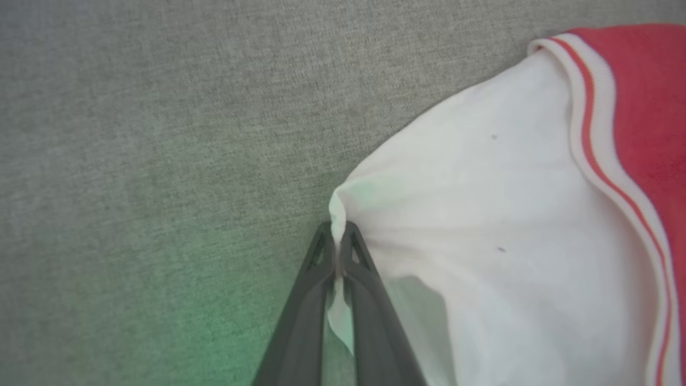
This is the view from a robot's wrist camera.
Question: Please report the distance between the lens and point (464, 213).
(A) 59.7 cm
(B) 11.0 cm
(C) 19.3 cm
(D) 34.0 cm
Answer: B

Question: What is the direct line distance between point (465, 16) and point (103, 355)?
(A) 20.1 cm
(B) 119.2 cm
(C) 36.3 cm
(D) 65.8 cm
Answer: A

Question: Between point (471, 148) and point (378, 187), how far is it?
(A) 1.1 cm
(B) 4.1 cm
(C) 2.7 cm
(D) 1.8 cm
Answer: B

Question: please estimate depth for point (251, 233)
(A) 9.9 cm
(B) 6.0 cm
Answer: A

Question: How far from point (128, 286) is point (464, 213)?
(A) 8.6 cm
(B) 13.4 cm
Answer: B

